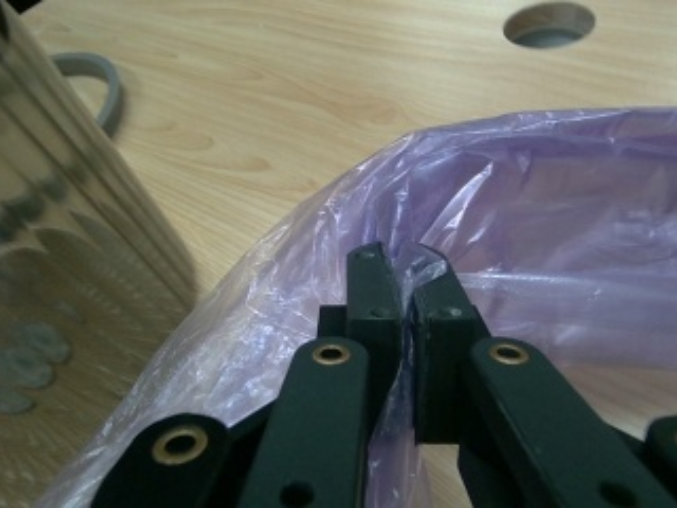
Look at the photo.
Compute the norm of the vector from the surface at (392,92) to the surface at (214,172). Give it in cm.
Approximately 11 centimeters.
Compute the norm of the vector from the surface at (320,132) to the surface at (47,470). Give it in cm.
Approximately 19 centimeters.
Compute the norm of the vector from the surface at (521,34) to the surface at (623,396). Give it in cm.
Approximately 22 centimeters.
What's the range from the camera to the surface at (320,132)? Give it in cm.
The camera is 26 centimeters from the surface at (320,132).
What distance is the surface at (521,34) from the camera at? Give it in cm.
Somewhere near 27 centimeters.
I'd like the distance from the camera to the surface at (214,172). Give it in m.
It's 0.26 meters away.
